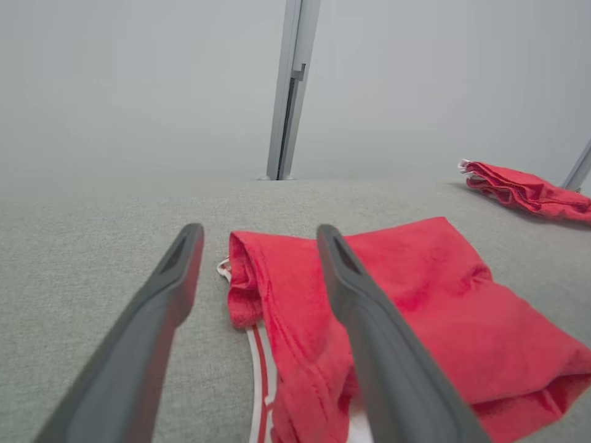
At which pixel can you see any garment, and how far away, in cm? Answer "skip" if you can't see it.
(430,308), 20.6 centimetres

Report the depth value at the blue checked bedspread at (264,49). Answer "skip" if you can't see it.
skip

